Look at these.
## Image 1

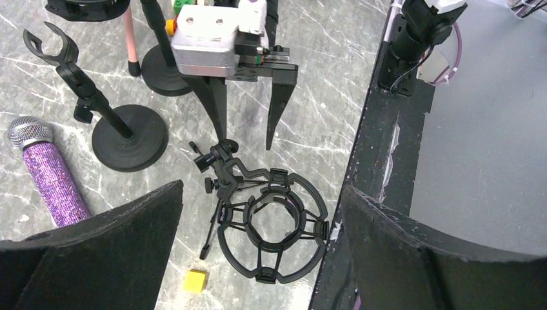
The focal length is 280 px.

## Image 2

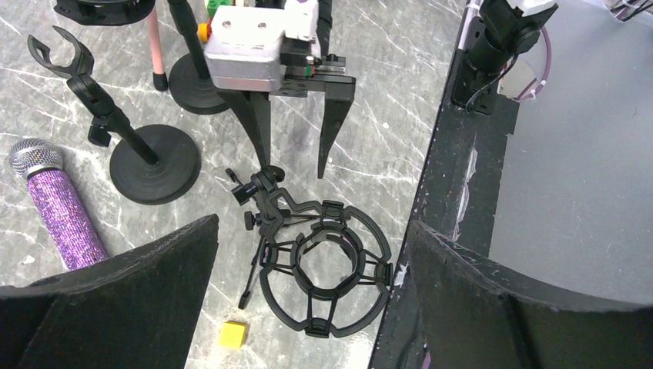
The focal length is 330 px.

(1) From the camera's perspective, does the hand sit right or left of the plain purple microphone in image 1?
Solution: right
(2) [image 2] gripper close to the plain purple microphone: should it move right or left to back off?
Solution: right
